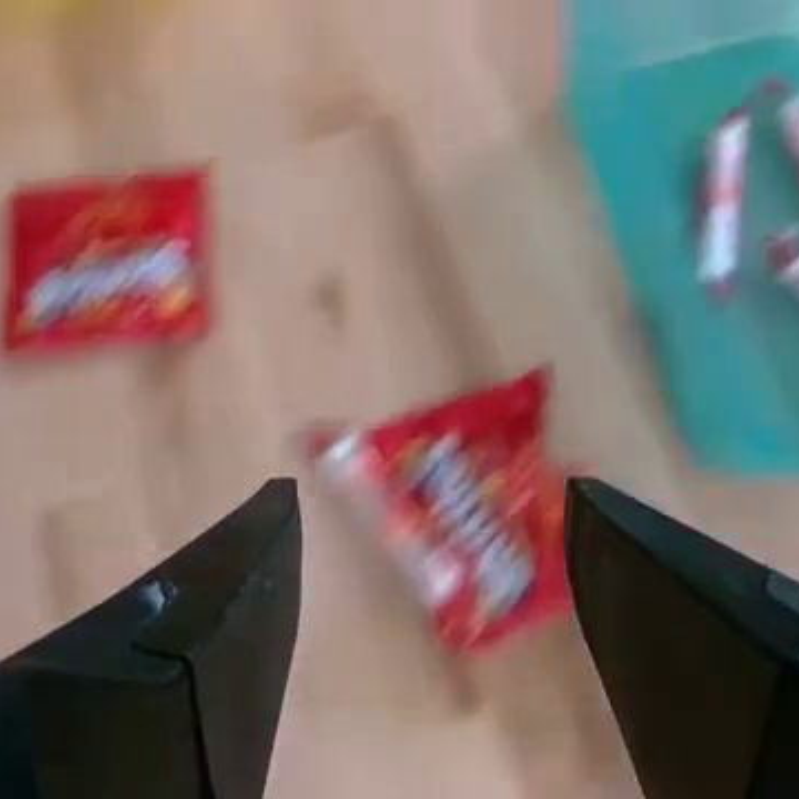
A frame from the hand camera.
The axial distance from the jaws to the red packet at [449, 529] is 0.11 m.
